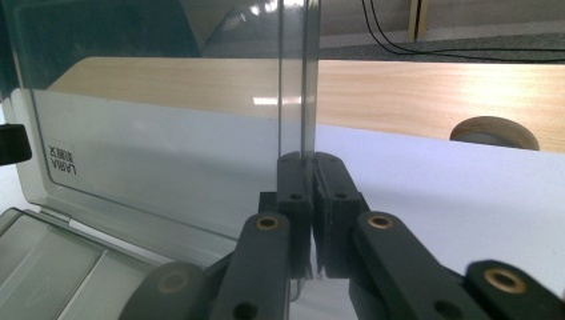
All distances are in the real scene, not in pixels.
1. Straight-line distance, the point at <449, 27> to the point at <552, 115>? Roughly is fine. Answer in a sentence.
The Euclidean distance from the point at <449, 27> to the point at <552, 115> measures 139 cm.
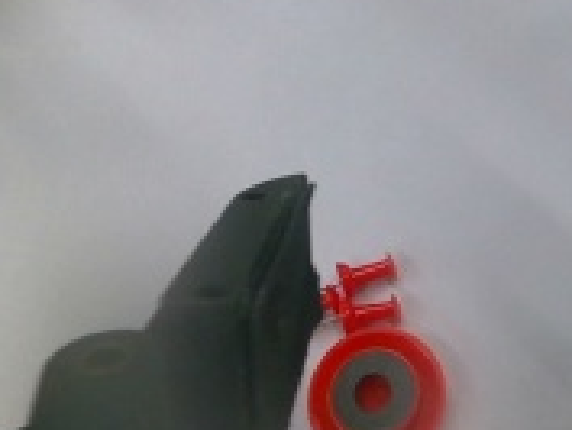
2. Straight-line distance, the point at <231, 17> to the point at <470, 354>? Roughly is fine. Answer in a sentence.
The Euclidean distance from the point at <231, 17> to the point at <470, 354> measures 13 cm.
